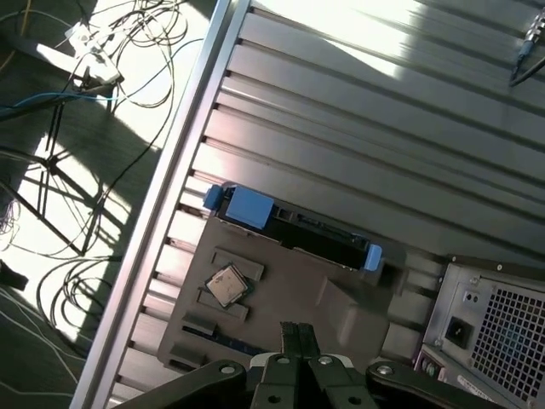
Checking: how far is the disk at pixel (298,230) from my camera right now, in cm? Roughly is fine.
~22 cm.
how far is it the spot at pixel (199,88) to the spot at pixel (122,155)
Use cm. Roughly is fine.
~96 cm.
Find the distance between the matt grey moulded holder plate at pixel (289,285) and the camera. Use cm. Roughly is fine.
~36 cm.
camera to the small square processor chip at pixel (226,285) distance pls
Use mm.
~350 mm.
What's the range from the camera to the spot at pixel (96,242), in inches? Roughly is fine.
~47 in.
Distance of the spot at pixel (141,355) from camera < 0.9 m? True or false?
True.
